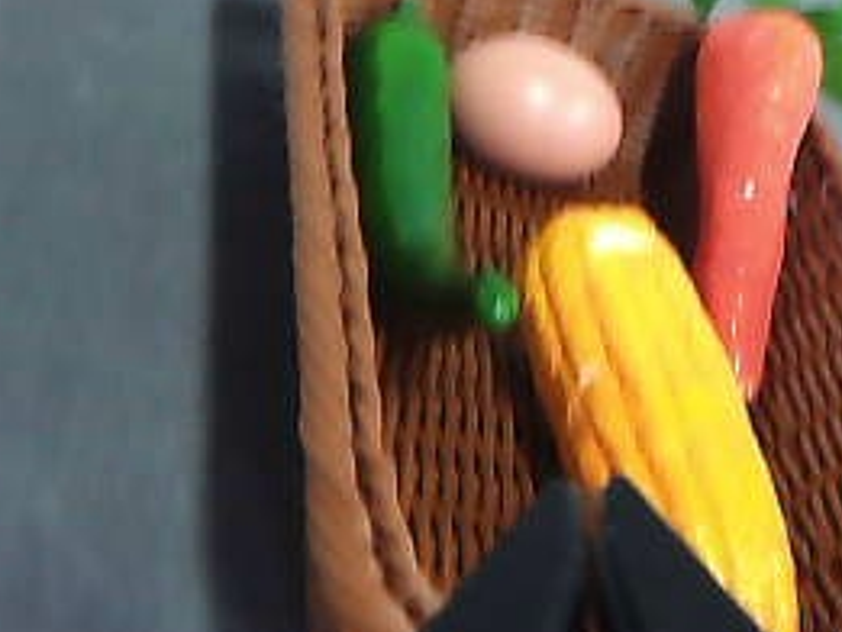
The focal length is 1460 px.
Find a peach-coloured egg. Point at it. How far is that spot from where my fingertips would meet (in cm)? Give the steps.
Where the fingertips would meet: at (603, 517), depth ≈ 12.3 cm
Peach-coloured egg: at (537, 111), depth ≈ 44.5 cm
Ahead = object depth − fingertip depth = 44.5 − 12.3 = 32.2 cm
Right of the fingertips ≈ -1.8 cm
Down from the fingertips ≈ -4.6 cm
Straight-line distance = √(ahead² + right² + down²) = √(32.2² + (-1.8)² + (-4.6)²) = 32.6 cm
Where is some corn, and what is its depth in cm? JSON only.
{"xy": [659, 398], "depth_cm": 33.4}
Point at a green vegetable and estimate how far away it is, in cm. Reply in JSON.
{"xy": [404, 149], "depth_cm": 38.8}
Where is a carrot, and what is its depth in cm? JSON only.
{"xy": [753, 185], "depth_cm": 45.3}
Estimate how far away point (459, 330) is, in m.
0.329
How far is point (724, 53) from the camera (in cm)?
47.8
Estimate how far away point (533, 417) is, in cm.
37.9
